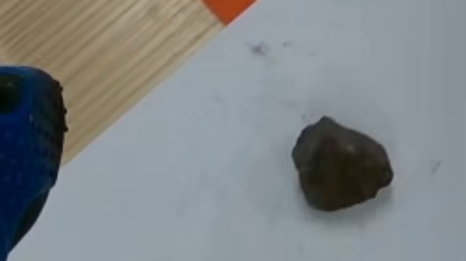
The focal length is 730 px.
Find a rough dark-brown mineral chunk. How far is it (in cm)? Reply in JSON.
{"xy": [343, 163], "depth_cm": 19.6}
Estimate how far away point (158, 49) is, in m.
0.222
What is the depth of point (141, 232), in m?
0.209
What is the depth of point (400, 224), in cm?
21.3
